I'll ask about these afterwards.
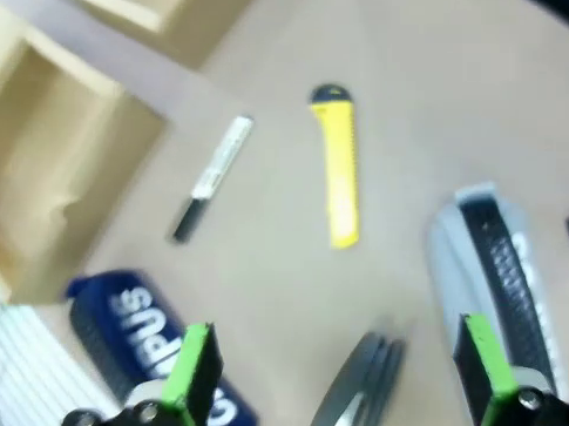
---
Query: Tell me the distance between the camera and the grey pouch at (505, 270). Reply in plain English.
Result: In this image, the depth of the grey pouch at (505, 270) is roughly 25 cm.
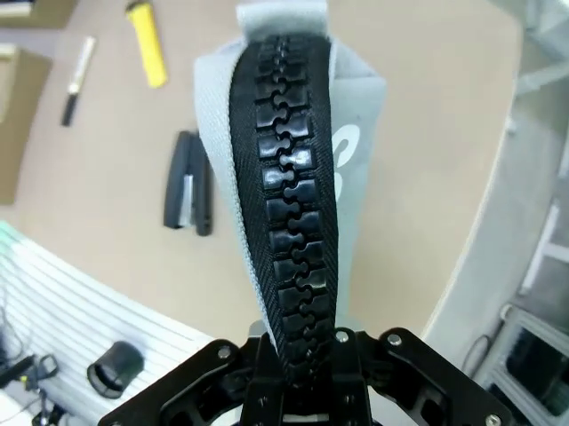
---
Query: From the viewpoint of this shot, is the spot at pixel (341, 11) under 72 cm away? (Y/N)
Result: Y
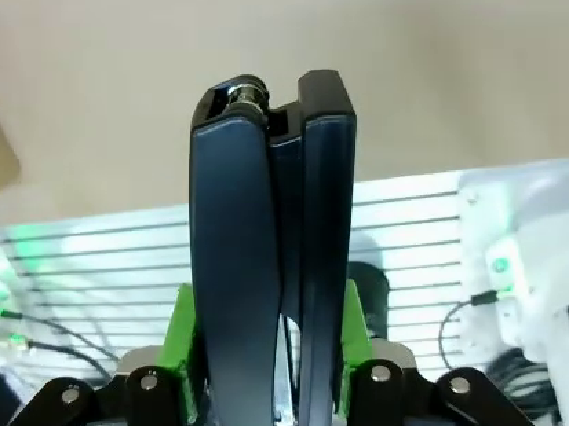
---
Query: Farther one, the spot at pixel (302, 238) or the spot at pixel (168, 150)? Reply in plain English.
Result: Comparing the spot at pixel (168, 150) and the spot at pixel (302, 238), the more distant object is the spot at pixel (168, 150).
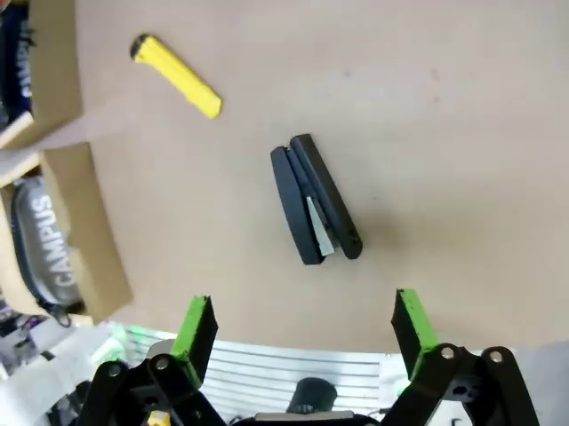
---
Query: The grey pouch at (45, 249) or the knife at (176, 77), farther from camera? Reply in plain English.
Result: Of the grey pouch at (45, 249) and the knife at (176, 77), the more distant from the viewpoint is the grey pouch.
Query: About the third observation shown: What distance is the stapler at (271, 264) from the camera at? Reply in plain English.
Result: The stapler at (271, 264) sits 11 cm from the camera.
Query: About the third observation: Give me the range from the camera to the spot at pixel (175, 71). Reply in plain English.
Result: Relative to the camera, the spot at pixel (175, 71) sits at a depth of 30 cm.
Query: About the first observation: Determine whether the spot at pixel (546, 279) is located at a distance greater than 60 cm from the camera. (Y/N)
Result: N
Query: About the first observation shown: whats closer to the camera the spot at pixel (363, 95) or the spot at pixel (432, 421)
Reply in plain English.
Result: In the depth comparison of the spot at pixel (363, 95) and the spot at pixel (432, 421), the closer one is the spot at pixel (432, 421).
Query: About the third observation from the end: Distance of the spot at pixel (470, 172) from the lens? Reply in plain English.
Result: The distance from the camera to the spot at pixel (470, 172) is 36 cm.
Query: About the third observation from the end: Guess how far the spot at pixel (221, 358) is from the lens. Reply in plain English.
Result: The camera sees the spot at pixel (221, 358) at a depth of 10 cm.
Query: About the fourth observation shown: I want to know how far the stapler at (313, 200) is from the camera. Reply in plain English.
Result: Seen from the camera, the stapler at (313, 200) lies at a depth of 29 cm.
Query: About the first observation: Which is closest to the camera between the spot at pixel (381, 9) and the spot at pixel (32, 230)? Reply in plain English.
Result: Of the spot at pixel (381, 9) and the spot at pixel (32, 230), the camera is closer to the spot at pixel (381, 9).
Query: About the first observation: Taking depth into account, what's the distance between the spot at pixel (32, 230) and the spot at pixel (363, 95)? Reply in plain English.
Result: The direct distance between the spot at pixel (32, 230) and the spot at pixel (363, 95) works out to 40 cm.
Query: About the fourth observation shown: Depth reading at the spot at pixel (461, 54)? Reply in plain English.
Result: The depth at the spot at pixel (461, 54) is 23 cm.
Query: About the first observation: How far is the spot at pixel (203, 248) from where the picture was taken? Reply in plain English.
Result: The photo places the spot at pixel (203, 248) at a depth of 40 cm.
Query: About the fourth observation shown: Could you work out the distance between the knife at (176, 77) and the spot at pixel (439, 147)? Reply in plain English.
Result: A straight line from the knife at (176, 77) to the spot at pixel (439, 147) would be 27 cm long.
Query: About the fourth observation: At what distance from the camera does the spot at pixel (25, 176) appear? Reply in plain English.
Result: Relative to the camera, the spot at pixel (25, 176) sits at a depth of 38 cm.
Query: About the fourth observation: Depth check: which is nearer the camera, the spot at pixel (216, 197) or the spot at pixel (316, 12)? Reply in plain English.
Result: Comparing how far the spot at pixel (216, 197) and the spot at pixel (316, 12) are from the camera, the nearer is the spot at pixel (316, 12).
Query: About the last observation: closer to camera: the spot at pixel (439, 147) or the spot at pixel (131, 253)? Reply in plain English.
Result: In the comparison between the spot at pixel (439, 147) and the spot at pixel (131, 253), the closer to the camera is the spot at pixel (439, 147).
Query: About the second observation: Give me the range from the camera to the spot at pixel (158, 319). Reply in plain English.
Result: Measured from the camera, the spot at pixel (158, 319) is 55 cm away.
